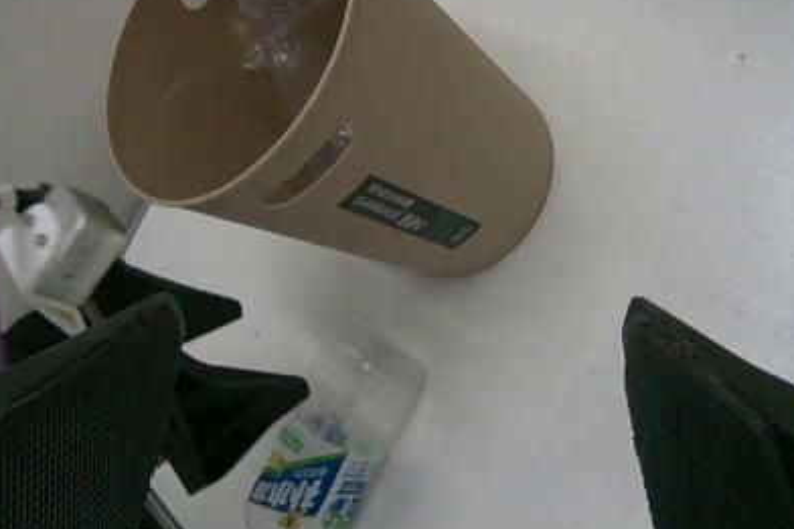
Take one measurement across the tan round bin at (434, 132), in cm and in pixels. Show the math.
Real size ≈ 16.8 cm
Opposite edges: (216, 216), (437, 4)
Size in the image = √((437 − 216)² + (216 − 4)²) = 306 px
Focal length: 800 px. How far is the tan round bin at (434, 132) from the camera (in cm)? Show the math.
Depth = focal length × real size ÷ size in the image = 800 × 16.8 ÷ 306 = 43.9 cm
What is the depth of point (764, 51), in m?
0.506
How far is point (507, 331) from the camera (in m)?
0.556
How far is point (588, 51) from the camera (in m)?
0.582
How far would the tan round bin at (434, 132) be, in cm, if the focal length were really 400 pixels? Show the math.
Depth = focal length × real size ÷ size in the image = 400 × 16.8 ÷ 306 = 22.0 cm
